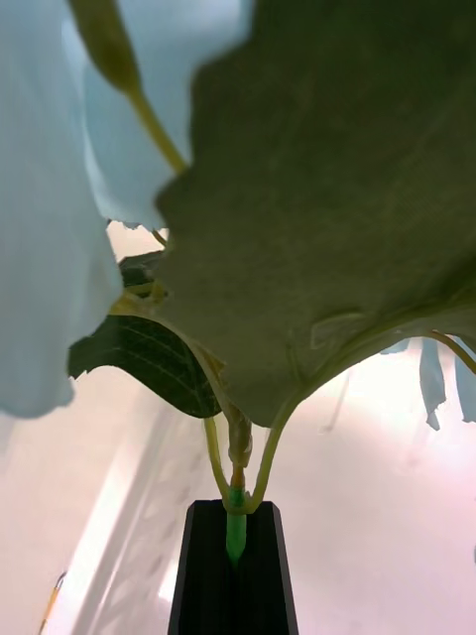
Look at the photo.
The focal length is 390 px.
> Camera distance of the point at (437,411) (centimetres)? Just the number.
27.0
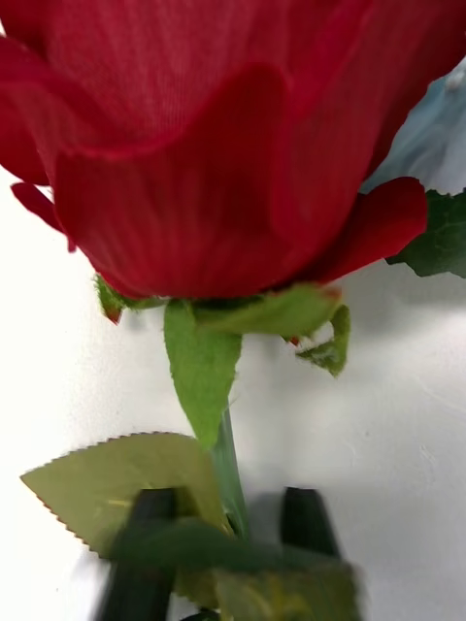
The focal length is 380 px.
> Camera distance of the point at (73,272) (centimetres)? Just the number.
11.3
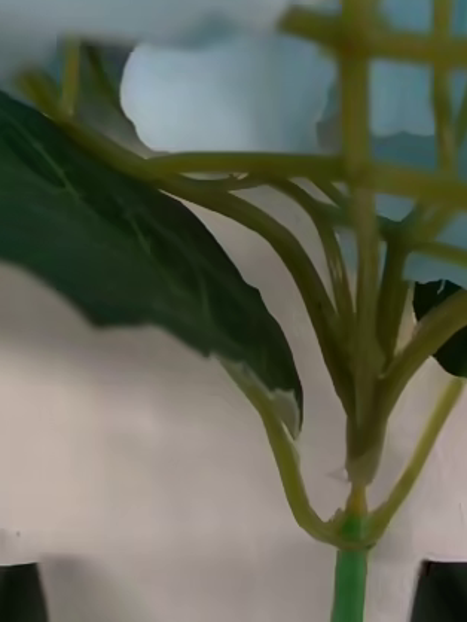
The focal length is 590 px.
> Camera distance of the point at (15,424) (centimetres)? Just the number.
10.5
